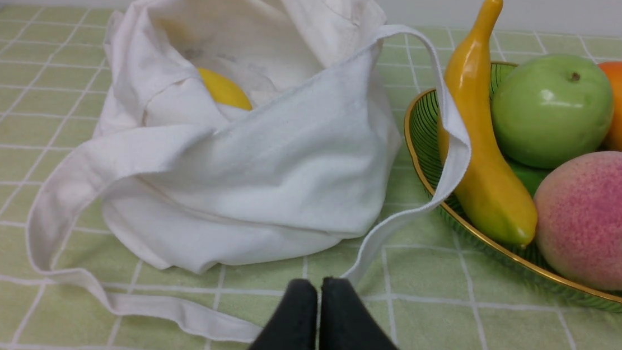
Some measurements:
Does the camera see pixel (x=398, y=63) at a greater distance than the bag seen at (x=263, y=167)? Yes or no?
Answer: Yes.
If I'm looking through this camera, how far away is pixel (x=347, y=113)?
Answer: About 24.6 cm.
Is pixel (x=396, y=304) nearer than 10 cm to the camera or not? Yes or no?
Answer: No.
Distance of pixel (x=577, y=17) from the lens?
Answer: About 54.9 cm.
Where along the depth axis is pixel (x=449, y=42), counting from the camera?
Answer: About 52.3 cm.
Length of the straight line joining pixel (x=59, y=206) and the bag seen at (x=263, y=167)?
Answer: About 10.8 cm.
